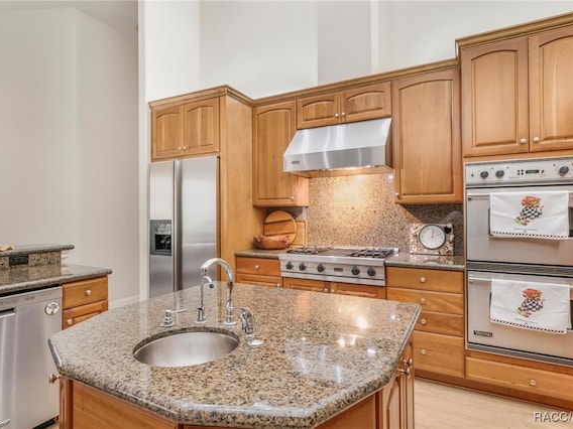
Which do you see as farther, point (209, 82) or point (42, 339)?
point (209, 82)

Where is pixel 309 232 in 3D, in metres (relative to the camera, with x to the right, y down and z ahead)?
(0.24, 0.19, 3.63)

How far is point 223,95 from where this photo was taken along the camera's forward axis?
322 cm

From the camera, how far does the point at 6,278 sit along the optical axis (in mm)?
2014

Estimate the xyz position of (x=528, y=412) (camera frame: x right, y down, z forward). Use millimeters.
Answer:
(1552, 1274, 2187)

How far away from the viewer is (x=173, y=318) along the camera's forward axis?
129cm

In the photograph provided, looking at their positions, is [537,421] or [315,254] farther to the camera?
[315,254]

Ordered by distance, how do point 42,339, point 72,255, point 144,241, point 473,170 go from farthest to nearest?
point 72,255, point 144,241, point 473,170, point 42,339

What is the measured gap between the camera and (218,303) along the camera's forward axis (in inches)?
59.7

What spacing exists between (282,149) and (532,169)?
206 centimetres

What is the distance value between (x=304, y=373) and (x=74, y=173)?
4.43m

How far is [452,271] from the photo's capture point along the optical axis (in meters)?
2.44

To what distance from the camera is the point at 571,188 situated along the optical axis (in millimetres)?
2088

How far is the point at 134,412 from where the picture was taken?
82 centimetres

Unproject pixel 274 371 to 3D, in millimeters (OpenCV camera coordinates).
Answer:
(-30, 401, 867)

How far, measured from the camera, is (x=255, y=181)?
3569mm

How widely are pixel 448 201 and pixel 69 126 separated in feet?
14.3

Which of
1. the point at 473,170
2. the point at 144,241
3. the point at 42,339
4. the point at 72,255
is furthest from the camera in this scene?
the point at 72,255

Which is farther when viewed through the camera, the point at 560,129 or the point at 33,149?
the point at 33,149

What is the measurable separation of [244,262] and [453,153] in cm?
203

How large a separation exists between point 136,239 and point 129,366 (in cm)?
440

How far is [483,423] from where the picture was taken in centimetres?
208

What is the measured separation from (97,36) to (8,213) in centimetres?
250
